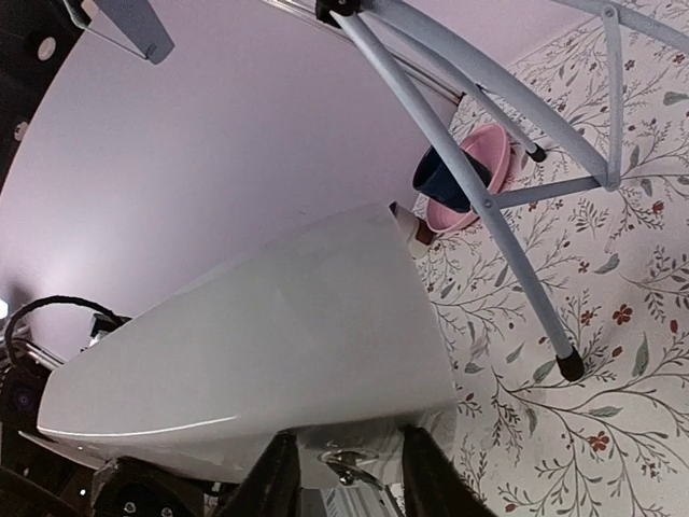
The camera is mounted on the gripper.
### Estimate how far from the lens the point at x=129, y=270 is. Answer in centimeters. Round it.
73 cm

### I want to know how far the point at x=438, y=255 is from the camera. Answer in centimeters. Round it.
56 cm

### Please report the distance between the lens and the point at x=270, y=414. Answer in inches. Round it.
4 in

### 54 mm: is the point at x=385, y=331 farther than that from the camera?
yes

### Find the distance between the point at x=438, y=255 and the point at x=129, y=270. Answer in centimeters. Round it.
65 cm

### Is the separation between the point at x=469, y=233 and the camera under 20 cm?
no

